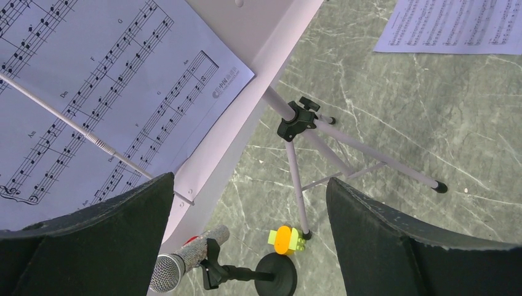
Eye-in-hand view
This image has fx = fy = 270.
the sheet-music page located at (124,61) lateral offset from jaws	left by 0.095 metres
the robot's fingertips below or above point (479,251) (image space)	above
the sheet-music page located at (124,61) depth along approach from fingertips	0.091 metres
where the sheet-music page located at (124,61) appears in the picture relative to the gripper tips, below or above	above
